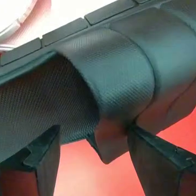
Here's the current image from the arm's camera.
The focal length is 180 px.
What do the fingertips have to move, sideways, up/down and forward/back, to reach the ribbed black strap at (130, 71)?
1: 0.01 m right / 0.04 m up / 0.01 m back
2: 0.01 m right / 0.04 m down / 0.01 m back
1
